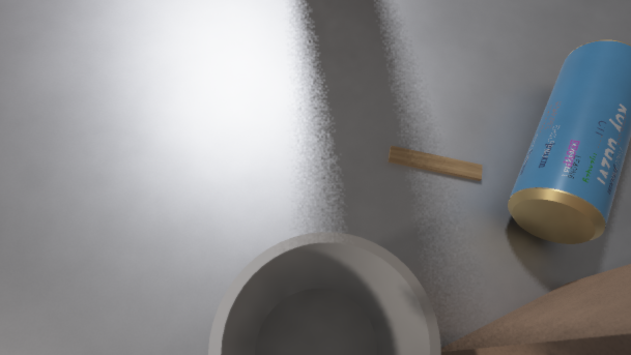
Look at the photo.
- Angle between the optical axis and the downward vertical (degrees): 25°
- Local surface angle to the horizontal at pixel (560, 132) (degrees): 49°
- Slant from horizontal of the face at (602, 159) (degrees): 9°
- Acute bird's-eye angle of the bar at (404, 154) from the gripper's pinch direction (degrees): 7°
